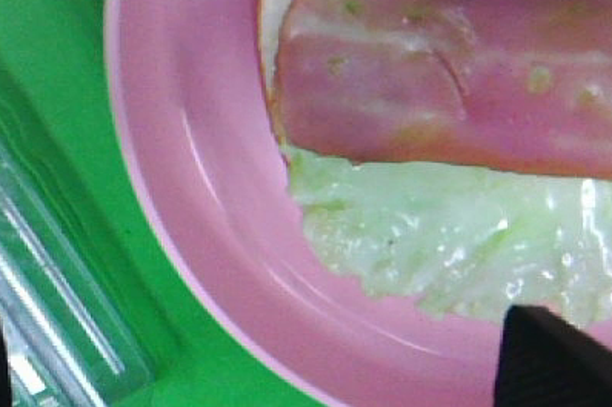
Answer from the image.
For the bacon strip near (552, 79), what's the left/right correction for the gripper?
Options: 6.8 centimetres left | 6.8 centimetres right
6.8 centimetres right
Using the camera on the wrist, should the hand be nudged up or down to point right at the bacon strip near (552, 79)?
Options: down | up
up
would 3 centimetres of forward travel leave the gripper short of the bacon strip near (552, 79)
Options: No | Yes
Yes
